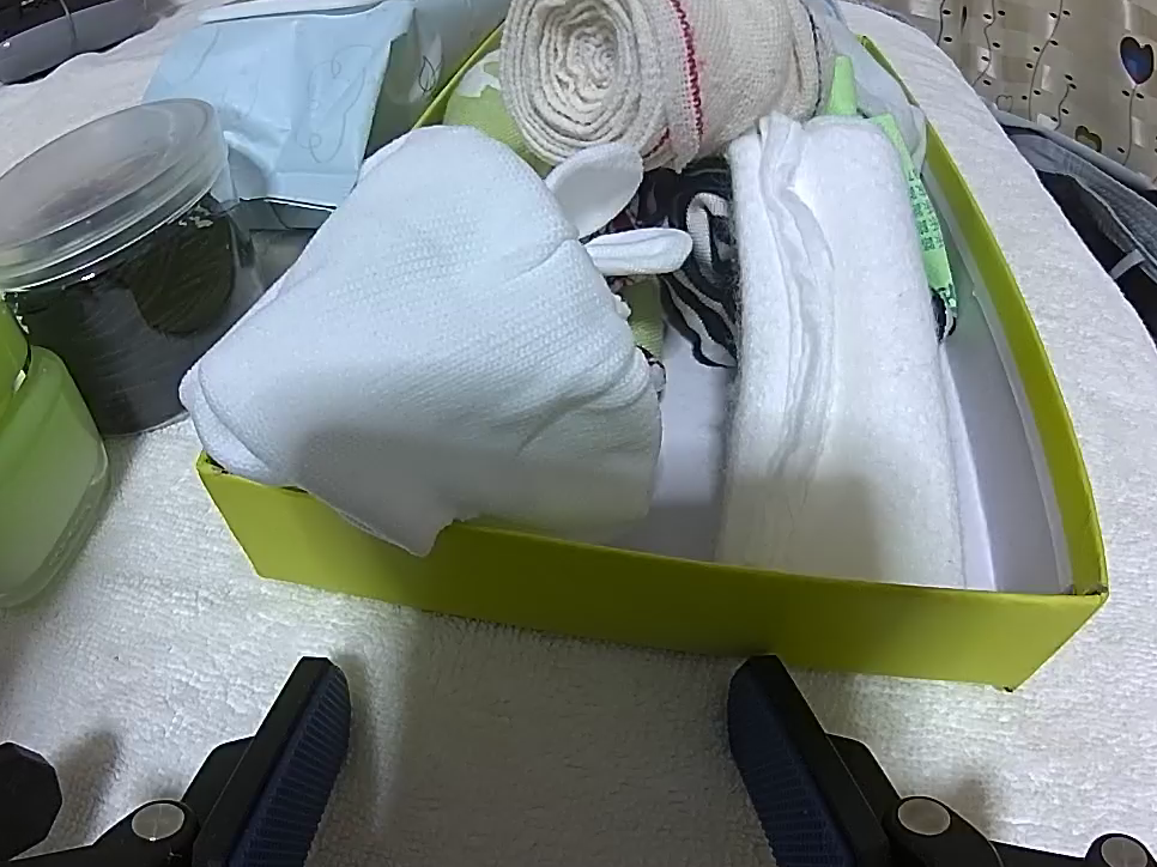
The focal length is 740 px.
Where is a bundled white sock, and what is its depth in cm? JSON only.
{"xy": [447, 362], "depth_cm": 8.9}
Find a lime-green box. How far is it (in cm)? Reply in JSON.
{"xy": [1018, 437], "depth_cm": 12.6}
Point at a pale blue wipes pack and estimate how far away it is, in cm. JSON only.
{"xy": [313, 80], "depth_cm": 17.1}
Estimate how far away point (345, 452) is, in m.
0.089
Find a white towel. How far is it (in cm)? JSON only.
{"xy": [839, 480], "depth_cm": 11.2}
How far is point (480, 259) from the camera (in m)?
0.094
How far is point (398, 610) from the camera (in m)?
0.132
